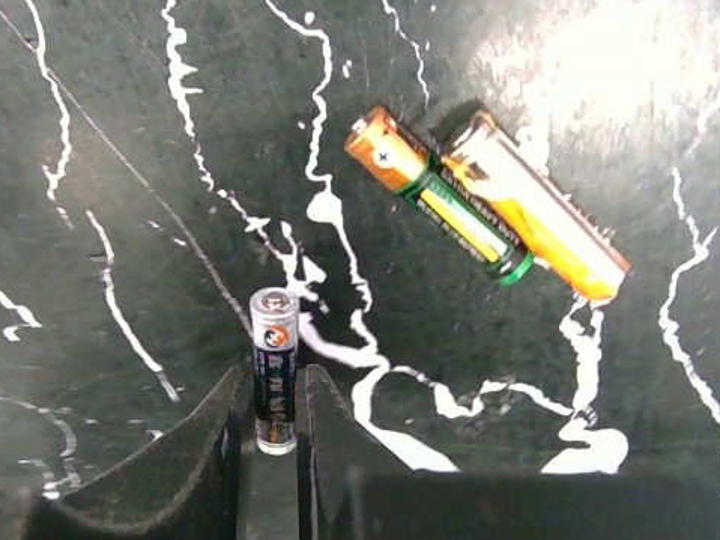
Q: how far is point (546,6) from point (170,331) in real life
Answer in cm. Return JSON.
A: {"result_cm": 10.4}
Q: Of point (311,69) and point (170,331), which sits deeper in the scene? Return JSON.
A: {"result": "point (170,331)"}
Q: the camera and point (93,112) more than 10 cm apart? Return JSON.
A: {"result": true}
